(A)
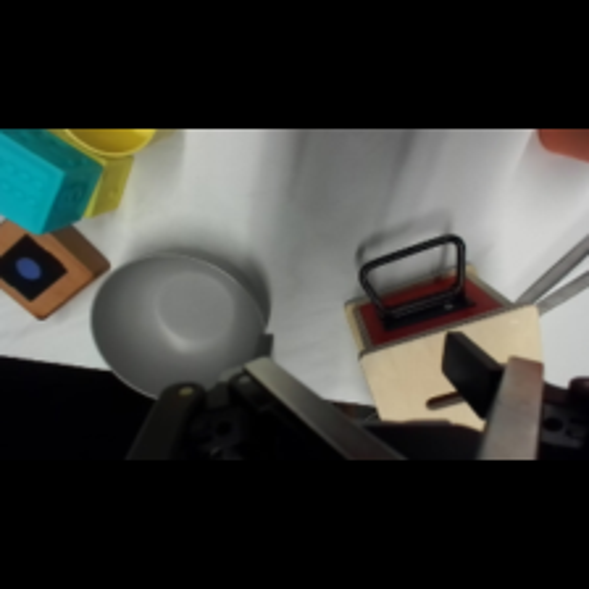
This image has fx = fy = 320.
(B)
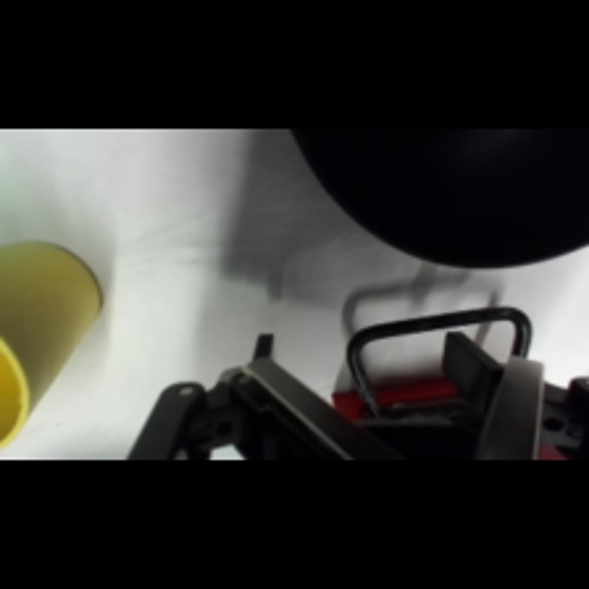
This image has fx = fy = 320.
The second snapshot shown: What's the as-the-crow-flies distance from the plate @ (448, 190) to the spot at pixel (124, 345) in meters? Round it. 0.20 m.
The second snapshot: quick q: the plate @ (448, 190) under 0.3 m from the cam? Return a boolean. True
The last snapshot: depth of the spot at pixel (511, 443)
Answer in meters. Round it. 0.07 m.
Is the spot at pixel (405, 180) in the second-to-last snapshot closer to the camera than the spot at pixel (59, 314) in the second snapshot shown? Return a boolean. False
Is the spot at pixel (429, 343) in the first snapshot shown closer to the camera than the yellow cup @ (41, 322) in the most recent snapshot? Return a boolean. False
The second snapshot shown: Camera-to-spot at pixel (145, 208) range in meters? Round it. 0.17 m.
